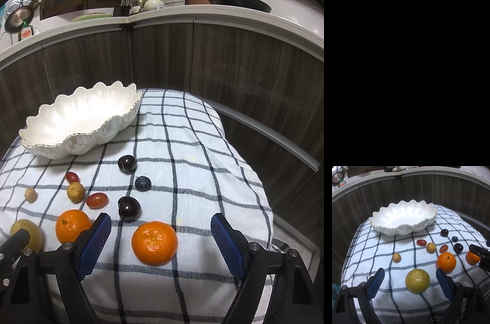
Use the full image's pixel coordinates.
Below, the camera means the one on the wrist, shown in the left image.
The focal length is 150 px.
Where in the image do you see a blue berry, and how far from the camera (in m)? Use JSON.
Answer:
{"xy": [143, 183], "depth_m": 0.195}

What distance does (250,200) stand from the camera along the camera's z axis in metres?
0.17

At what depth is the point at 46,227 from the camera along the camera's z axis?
5.95 inches

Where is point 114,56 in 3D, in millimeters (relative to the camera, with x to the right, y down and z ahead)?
(-233, -527, 607)

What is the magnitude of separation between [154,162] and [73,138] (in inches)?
4.95

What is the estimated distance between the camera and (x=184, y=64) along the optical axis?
0.51 meters

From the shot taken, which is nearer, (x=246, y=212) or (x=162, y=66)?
(x=246, y=212)

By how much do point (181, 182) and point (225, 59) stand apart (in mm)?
453

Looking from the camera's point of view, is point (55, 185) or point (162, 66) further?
point (162, 66)

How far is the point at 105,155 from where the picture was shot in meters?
0.25

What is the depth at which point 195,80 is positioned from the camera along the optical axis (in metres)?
0.53

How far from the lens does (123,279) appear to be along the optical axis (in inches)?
4.58

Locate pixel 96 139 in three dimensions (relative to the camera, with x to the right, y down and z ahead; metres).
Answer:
(-0.101, -0.035, 0.220)

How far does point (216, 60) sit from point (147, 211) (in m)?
0.52

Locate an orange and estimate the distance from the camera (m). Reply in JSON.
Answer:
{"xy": [154, 243], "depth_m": 0.119}

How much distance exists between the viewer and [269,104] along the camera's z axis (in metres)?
0.38

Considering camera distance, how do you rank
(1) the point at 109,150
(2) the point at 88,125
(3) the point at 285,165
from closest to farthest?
1. (1) the point at 109,150
2. (2) the point at 88,125
3. (3) the point at 285,165

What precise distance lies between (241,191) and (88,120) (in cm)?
35.4

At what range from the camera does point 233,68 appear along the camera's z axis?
395mm
